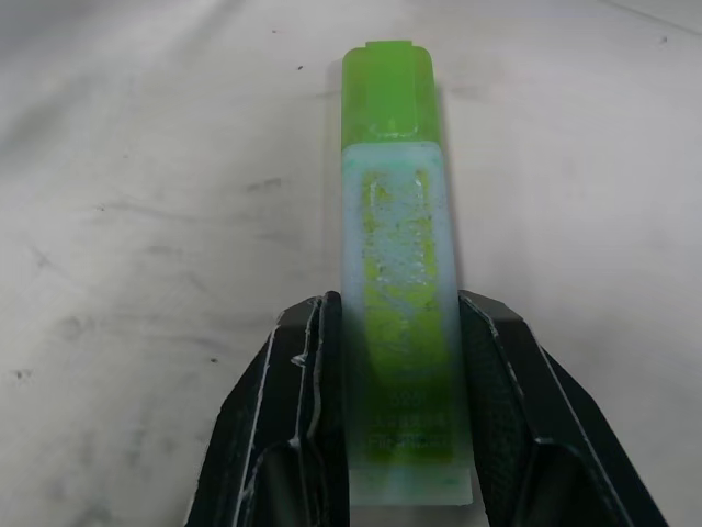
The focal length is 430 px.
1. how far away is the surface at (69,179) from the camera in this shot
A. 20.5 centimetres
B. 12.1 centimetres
B.
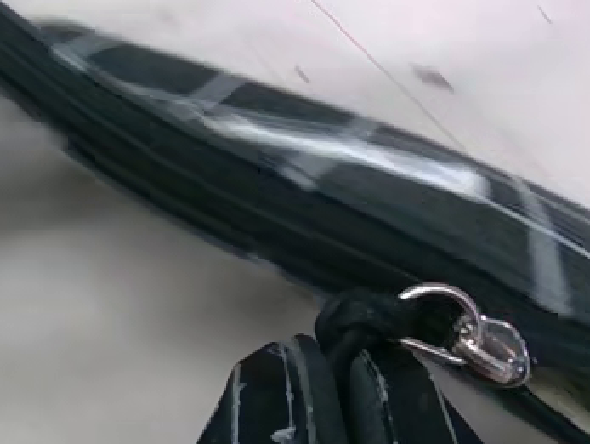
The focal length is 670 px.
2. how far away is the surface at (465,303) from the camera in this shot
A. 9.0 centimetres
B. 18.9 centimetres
A.
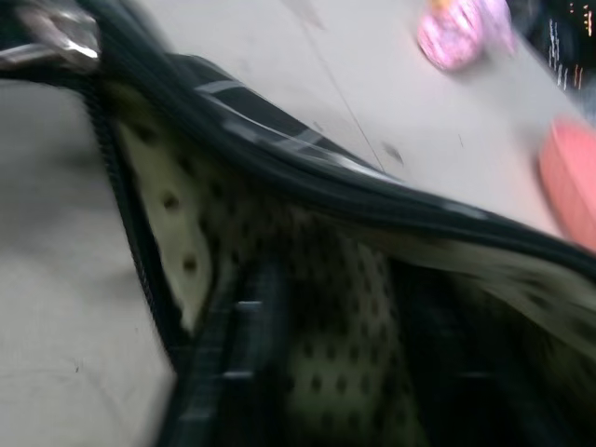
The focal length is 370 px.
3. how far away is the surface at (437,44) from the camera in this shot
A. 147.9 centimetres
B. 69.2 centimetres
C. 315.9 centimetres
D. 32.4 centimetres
D.
